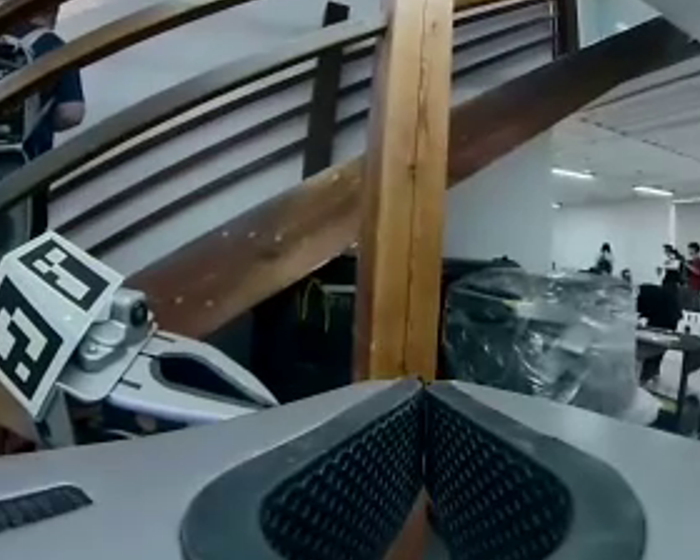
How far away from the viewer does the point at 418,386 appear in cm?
11.4

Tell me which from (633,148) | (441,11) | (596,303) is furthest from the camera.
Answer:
(633,148)

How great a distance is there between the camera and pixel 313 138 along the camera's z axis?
6.995 ft

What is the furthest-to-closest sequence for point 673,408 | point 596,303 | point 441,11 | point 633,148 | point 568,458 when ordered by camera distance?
point 633,148 → point 673,408 → point 596,303 → point 441,11 → point 568,458

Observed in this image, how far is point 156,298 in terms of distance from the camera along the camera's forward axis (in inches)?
32.40

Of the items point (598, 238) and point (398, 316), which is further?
point (598, 238)

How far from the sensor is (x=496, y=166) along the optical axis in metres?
2.41

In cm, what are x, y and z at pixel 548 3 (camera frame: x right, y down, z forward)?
(167.5, -236.8, 239.4)

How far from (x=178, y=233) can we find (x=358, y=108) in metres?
1.28

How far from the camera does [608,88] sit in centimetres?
106.4

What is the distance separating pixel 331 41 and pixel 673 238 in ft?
20.02

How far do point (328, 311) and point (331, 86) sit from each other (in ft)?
4.81

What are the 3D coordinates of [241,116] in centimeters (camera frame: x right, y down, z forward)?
(-65.4, -90.9, 204.1)

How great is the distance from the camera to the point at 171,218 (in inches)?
80.73

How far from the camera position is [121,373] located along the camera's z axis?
0.23 m

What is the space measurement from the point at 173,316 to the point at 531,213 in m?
2.49

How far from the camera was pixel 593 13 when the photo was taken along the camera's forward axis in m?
2.60

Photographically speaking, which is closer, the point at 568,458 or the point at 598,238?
the point at 568,458

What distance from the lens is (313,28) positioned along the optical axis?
203.9 cm

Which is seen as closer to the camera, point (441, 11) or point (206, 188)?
point (441, 11)

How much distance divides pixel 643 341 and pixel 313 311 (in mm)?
2459

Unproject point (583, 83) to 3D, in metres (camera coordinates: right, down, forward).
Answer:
(0.810, -0.668, 1.032)

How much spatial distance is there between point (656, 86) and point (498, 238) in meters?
1.65
